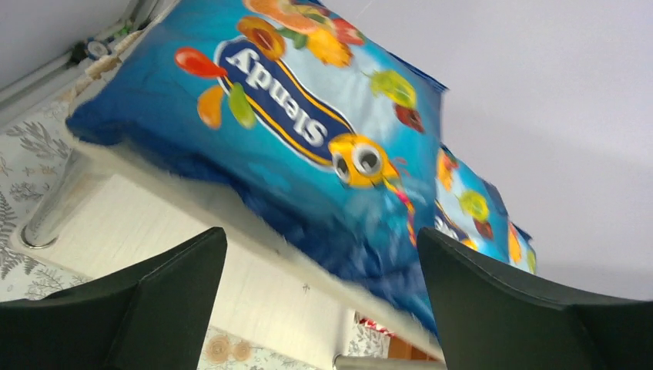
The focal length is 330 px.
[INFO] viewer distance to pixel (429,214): 19.8 cm.
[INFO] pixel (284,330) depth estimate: 50.2 cm.
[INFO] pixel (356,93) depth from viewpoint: 19.5 cm.
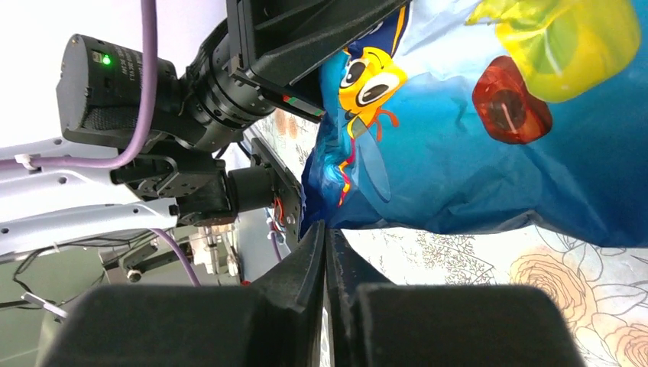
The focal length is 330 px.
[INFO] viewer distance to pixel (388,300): 3.2 cm.
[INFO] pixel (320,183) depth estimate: 15.1 cm.
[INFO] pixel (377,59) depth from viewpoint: 14.1 cm.
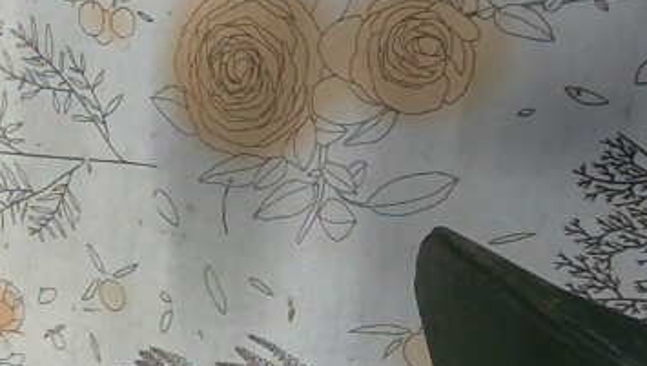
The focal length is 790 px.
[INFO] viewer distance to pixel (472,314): 12.5 cm.
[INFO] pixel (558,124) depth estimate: 16.2 cm.
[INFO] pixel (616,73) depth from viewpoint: 15.6 cm.
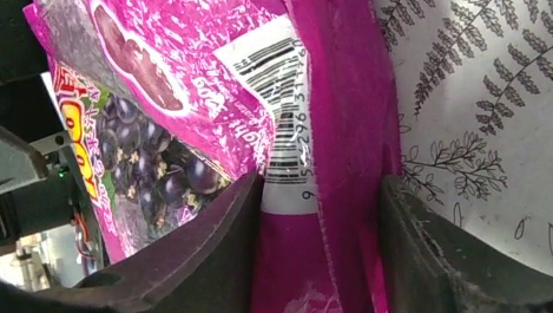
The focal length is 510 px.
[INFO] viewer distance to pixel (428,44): 13.1 cm.
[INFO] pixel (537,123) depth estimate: 11.0 cm.
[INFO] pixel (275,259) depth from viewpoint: 13.3 cm.
